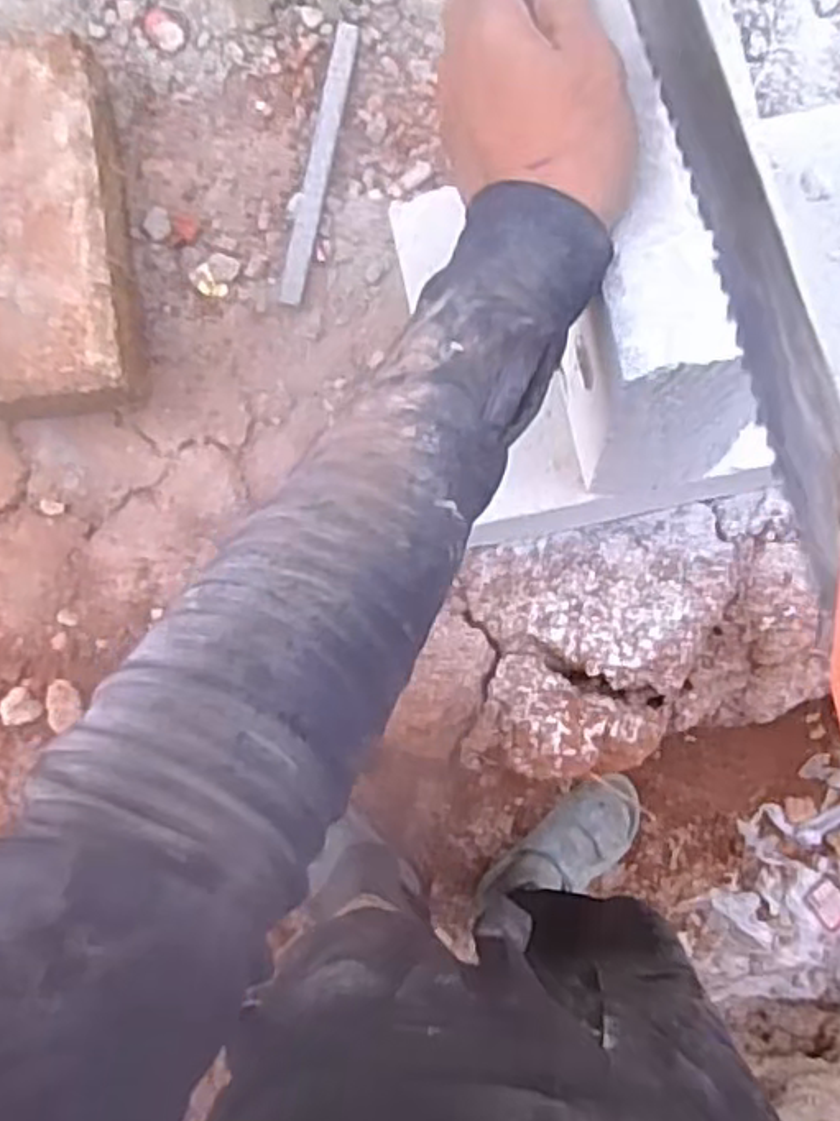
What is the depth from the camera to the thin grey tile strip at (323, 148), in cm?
63.4
